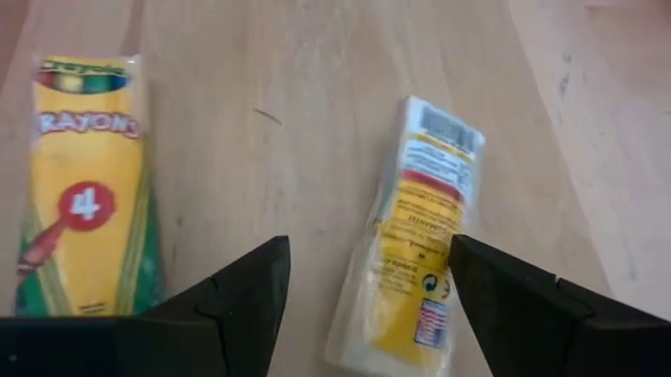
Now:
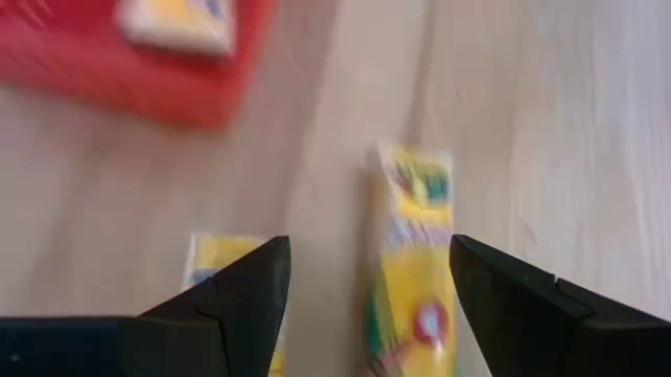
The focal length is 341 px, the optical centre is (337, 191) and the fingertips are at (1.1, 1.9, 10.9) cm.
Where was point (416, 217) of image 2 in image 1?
[64, 109]
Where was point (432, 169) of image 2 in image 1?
[100, 67]
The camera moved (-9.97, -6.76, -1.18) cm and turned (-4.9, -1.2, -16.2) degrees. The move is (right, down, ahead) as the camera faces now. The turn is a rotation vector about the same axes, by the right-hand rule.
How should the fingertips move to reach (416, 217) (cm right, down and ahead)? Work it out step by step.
In image 1: (64, 109)
Lens distortion: small
Without the rotation = (64, 109) rotated by (4.9, 1.2, 16.2) degrees = (105, 5)
Shift in x = 105 - 416 = -311 px
Pixels from centre = 105 - 337 = -232 px
Depth = (focal length * move right - pixels from centre * move ahead) / shift = (341 * (-9.97) - (-232) * (-1.18)) / (-311) = (-3399.77 - 273.76) / (-311) = -3673.53 / (-311) = 11.8 cm
Right of the camera = (x - centre x) * depth / focal length = (416 - 337) * 11.8 / 341 = 2.7 cm
Down from the camera = (y - centre y) * depth / focal length = (217 - 191) * 11.8 / 341 = 0.9 cm
From the fingertips = (right, down, depth) - fingertips = (2.7, 0.9, 11.8) - (1.1, 1.9, 10.9) = (1.6, -1.0, 0.9) cm
Is that point where the fingertips would close? maybe
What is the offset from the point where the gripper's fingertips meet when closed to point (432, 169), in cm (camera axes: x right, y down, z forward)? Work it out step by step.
In image 1: (100, 67)
Lens distortion: small
Without the rotation = (100, 67) rotated by (4.9, 1.2, 16.2) degrees = (149, -28)
Shift in x = 149 - 432 = -283 px
Pixels from centre = 149 - 337 = -188 px
Depth = (focal length * move right - pixels from centre * move ahead) / shift = (341 * (-9.97) - (-188) * (-1.18)) / (-283) = (-3399.77 - 221.84) / (-283) = -3621.61 / (-283) = 12.8 cm
Right of the camera = (x - centre x) * depth / focal length = (432 - 337) * 12.8 / 341 = 3.6 cm
Down from the camera = (y - centre y) * depth / focal length = (169 - 191) * 12.8 / 341 = -0.8 cm
From the fingertips = (right, down, depth) - fingertips = (3.6, -0.8, 12.8) - (1.1, 1.9, 10.9) = (2.5, -2.7, 1.9) cm
Is that point where the fingertips would close? no
